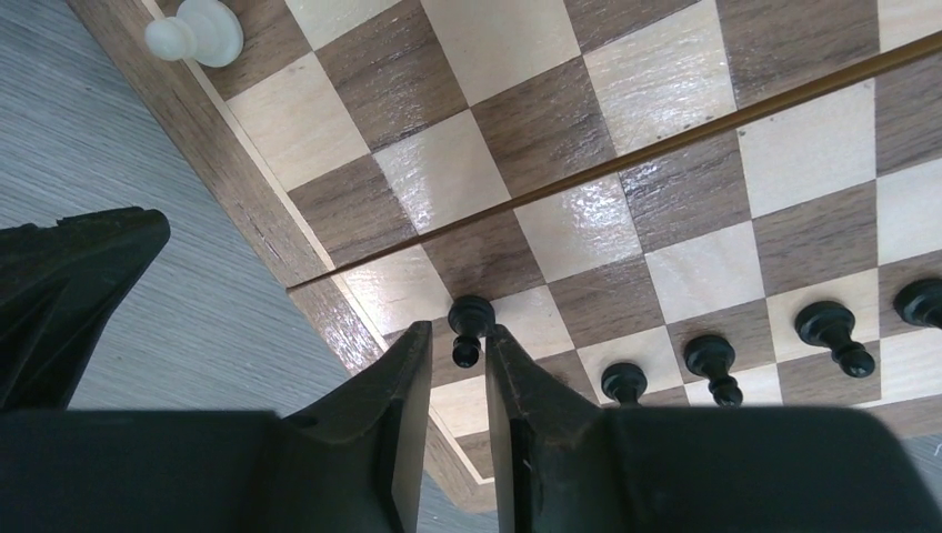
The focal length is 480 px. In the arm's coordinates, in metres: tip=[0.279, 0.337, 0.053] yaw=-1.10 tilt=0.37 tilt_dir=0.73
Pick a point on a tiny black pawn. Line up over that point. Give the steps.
Tiny black pawn: at (472, 321)
Going straight down, the gripper lands at: (457, 320)
Gap right in the picture ~ 0.005 m
Gap up in the picture ~ 0.000 m
Picture right, in the arm's axes = (cos(yaw), sin(yaw)) = (cos(-1.10), sin(-1.10)) = (0.454, -0.891)
Picture up, in the arm's axes = (-sin(yaw), cos(yaw)) = (0.891, 0.454)
Move = gap right * picture right + gap up * picture up = 0.005 * (0.454, -0.891) + 0.000 * (0.891, 0.454) = (0.002, -0.004) m
Goal = tip + move = (0.279, 0.337) + (0.002, -0.004) = (0.281, 0.333) m
Length of the move = sqrt(0.002**2 + (-0.004)**2) = 0.004 m
Already lined up (within 0.02 m)? 0.004 < 0.02, so yes
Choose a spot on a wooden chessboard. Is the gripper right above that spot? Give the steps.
Wooden chessboard: at (403, 138)
Going straight down, the gripper lands at: (457, 320)
Gap right in the picture ~ -0.015 m
Gap up in the picture ~ 0.056 m
Picture right, in the arm's axes = (cos(yaw), sin(yaw)) = (cos(-1.10), sin(-1.10)) = (0.454, -0.891)
Picture up, in the arm's axes = (-sin(yaw), cos(yaw)) = (0.891, 0.454)
Move = gap right * picture right + gap up * picture up = -0.015 * (0.454, -0.891) + 0.056 * (0.891, 0.454) = (0.043, 0.039) m
Goal = tip + move = (0.279, 0.337) + (0.043, 0.039) = (0.322, 0.376) m
Length of the move = sqrt(0.043**2 + 0.039**2) = 0.058 m
Lined up (within 0.02 m)? 0.058 >= 0.02, so no
